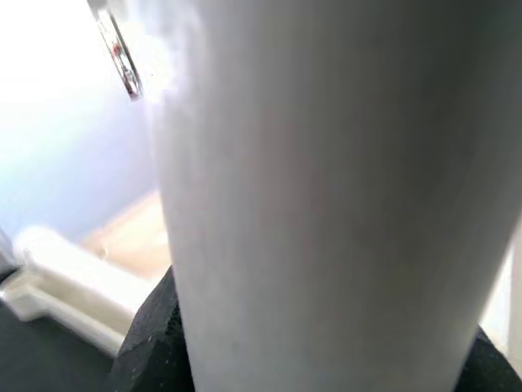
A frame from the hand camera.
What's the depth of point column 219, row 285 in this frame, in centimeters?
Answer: 5.4 centimeters
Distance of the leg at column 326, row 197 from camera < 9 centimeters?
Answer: yes
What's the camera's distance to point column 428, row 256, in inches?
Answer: 1.9 inches
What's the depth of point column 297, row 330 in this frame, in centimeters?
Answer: 5.3 centimeters
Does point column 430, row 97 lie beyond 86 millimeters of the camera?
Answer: no
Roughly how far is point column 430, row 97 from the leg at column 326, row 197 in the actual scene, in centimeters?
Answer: 1.7 centimeters
